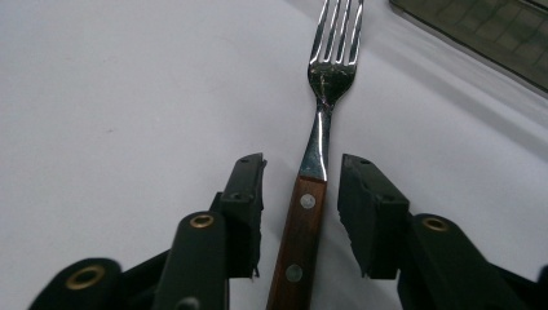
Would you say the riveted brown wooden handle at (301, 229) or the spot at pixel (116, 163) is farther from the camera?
Probably the spot at pixel (116, 163).
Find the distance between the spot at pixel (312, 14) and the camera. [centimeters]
It's roughly 15.9 cm from the lens.
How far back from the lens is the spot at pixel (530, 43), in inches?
Close to 4.7 in.
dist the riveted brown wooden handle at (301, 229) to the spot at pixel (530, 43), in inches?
4.9 in or so.
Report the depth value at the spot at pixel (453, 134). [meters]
The camera is 0.125 m from the spot at pixel (453, 134).
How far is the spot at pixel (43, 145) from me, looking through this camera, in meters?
That's 0.138 m.
